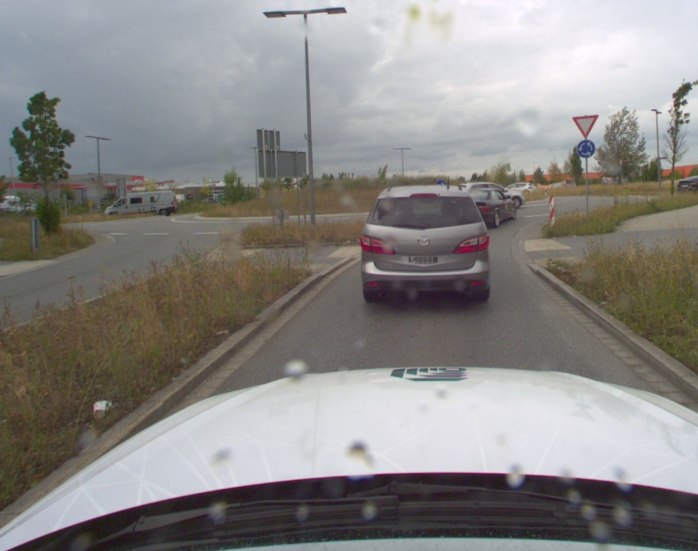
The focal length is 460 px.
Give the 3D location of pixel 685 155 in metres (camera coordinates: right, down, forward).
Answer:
(16.71, -5.65, 19.98)

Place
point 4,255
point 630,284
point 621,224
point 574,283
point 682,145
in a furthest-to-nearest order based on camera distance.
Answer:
point 682,145 > point 4,255 > point 621,224 > point 574,283 > point 630,284

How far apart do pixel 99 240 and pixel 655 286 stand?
20435mm

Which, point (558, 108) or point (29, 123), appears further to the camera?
point (29, 123)

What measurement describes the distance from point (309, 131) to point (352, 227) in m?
3.26

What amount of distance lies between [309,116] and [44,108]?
44.4 feet

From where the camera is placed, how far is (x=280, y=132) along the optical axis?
50.5ft

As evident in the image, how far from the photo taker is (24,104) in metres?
20.3

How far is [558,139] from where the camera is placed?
13.7m

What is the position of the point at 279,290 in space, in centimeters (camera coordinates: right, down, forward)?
(-93, 18, 689)

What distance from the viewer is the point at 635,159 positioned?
53.9 m

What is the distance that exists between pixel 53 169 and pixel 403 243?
20474mm

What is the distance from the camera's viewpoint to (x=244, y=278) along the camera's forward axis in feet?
22.8

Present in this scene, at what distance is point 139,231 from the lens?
2296cm

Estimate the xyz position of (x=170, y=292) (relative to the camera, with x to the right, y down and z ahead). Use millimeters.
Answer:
(-1824, 137, 5324)

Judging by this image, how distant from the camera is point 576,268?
6897 millimetres

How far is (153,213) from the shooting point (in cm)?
4456

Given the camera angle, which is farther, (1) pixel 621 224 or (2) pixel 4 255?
(2) pixel 4 255

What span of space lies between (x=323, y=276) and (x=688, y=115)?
21.6 meters

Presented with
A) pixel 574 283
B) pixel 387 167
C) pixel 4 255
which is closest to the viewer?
pixel 574 283

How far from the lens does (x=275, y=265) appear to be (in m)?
7.74

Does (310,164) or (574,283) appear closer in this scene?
(574,283)

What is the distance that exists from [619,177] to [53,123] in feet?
189
